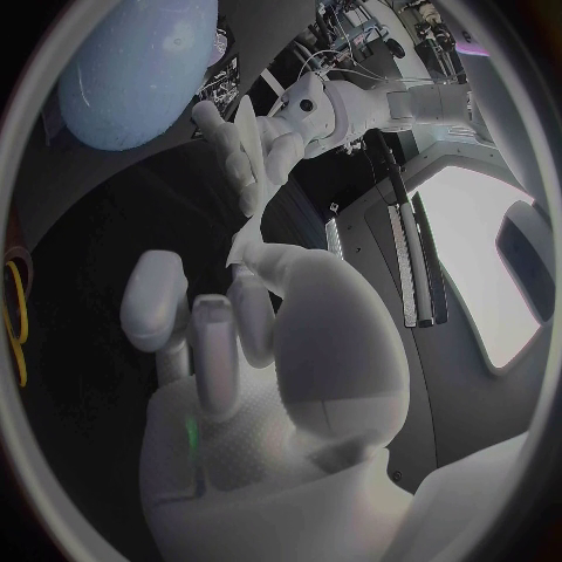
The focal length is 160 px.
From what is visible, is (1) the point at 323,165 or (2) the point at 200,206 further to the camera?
(1) the point at 323,165

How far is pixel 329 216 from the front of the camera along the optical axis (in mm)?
3117

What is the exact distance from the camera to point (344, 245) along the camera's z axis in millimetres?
2493

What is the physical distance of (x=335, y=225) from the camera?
2.97 metres

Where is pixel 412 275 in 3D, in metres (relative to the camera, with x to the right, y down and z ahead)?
(0.439, -0.012, 0.396)

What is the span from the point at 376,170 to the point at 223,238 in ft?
9.11

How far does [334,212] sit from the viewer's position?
3.06m

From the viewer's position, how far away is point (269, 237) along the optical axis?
123.7 centimetres

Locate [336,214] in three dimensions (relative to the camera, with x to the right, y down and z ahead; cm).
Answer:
(127.1, -110.8, 308.1)

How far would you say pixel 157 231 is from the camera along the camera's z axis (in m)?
0.54

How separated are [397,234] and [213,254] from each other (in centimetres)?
80.2

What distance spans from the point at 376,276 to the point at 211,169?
6.491ft

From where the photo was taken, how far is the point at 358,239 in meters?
2.29

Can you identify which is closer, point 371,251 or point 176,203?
point 176,203

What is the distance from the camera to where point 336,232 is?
9.258ft

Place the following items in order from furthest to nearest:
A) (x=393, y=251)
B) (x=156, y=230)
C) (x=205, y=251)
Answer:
(x=393, y=251) > (x=205, y=251) > (x=156, y=230)

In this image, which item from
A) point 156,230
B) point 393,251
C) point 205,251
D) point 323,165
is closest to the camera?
point 156,230

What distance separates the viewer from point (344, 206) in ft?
9.60

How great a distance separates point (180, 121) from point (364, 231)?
2596 mm

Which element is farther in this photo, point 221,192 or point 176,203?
point 221,192

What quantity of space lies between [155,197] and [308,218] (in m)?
2.10

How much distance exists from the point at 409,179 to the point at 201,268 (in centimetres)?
276.7

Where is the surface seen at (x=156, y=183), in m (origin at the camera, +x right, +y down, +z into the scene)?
(-0.573, -0.371, 0.566)
